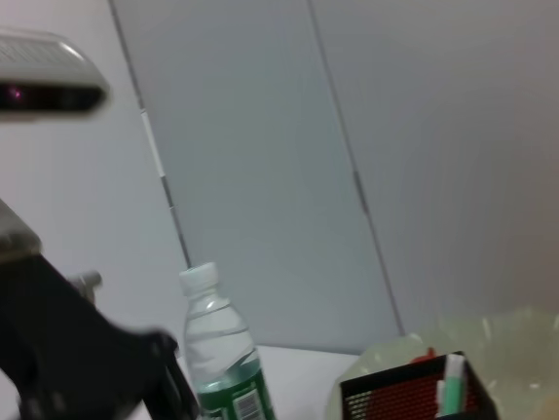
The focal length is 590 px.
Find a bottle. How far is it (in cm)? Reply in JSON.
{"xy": [220, 350], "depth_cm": 47.9}
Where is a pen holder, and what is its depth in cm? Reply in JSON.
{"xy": [399, 394], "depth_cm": 33.7}
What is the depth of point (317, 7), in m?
0.611
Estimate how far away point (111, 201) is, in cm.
89.6
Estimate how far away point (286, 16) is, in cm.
64.8
